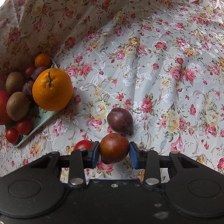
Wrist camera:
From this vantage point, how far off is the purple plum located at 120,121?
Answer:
Maybe 17.0 centimetres.
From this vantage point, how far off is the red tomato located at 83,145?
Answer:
Maybe 16.9 centimetres.
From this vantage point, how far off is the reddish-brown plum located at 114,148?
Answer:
Maybe 11.8 centimetres.
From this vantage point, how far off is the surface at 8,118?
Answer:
Maybe 19.8 centimetres.
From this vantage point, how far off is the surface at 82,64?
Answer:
Maybe 23.7 centimetres.
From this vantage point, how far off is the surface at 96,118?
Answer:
Maybe 20.3 centimetres.
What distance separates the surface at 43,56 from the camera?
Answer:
It's about 22.2 centimetres away.
